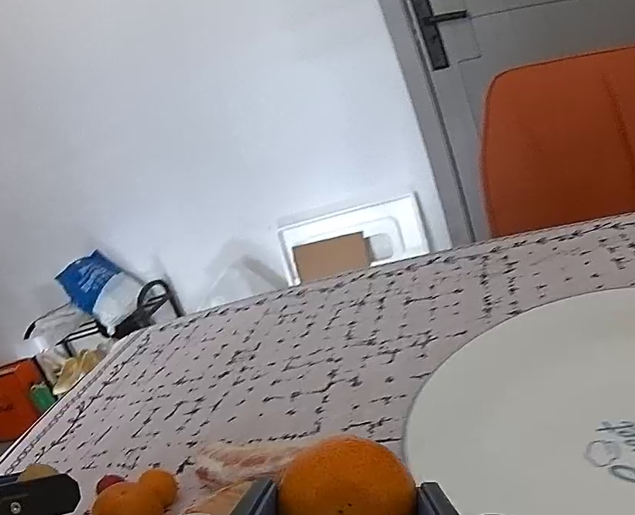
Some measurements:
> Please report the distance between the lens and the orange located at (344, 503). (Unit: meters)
0.111
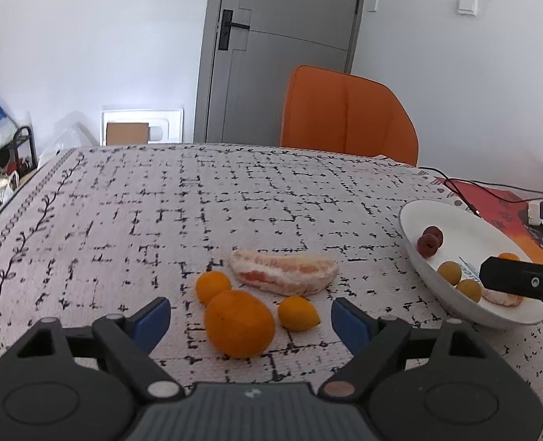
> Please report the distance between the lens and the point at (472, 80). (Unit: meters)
0.836
